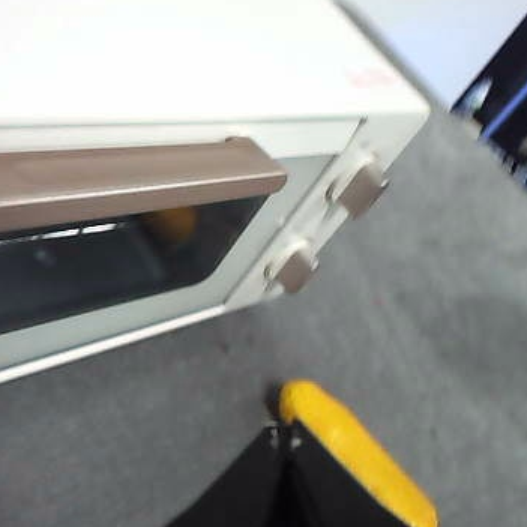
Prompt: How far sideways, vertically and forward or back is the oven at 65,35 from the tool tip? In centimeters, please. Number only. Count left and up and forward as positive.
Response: [8, 8, 16]

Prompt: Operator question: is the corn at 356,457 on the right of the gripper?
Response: yes

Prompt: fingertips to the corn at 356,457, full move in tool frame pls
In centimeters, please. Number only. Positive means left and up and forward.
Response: [-4, -17, 27]

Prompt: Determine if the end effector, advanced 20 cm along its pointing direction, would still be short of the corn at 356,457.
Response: yes

